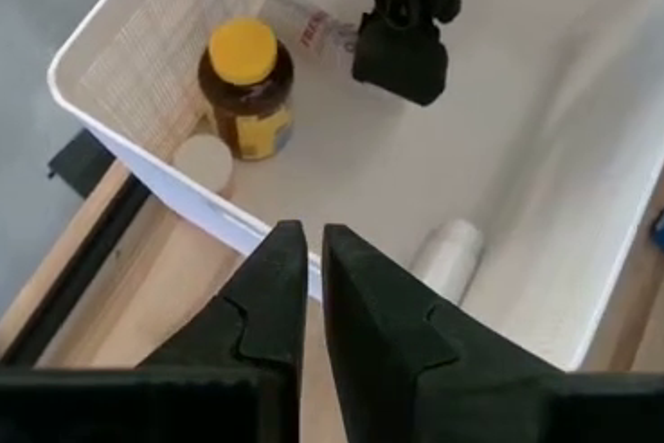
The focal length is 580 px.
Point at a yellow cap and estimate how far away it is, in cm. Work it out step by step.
Pixel: (245, 45)
Opposite edges: (209, 52), (276, 52)
Size in the image = 276 - 209 = 67 px
Actual size ≈ 4.6 cm
Depth = focal length * actual size / size in the image = 580 * 4.6 / 67 = 39.8 cm
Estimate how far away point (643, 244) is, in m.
0.49
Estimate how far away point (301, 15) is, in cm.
52.1
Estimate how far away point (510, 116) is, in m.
0.53
